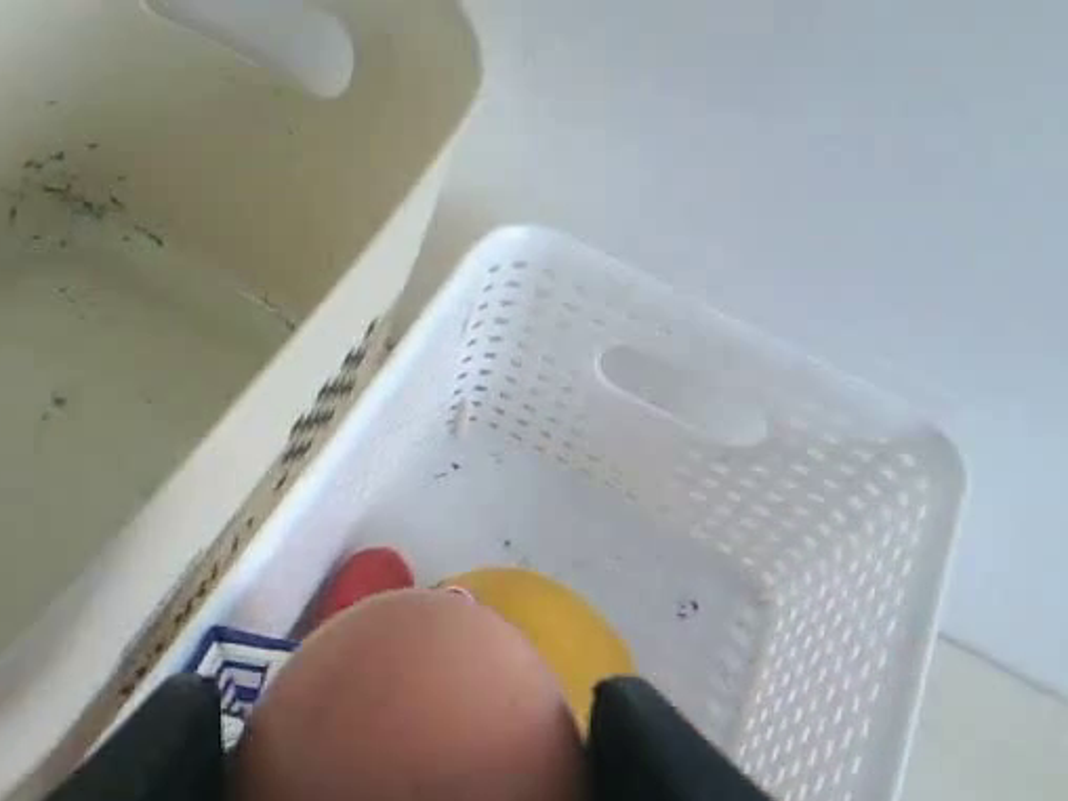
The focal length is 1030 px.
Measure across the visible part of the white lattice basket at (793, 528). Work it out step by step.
True size ≈ 14.5 cm
Edge pixels: (347, 424), (933, 621)
Apparent size = sqrt((933 - 347)^2 + (621 - 424)^2) = 618 px
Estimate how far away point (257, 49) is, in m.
0.311
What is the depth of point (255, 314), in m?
0.375
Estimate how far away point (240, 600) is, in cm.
22.4
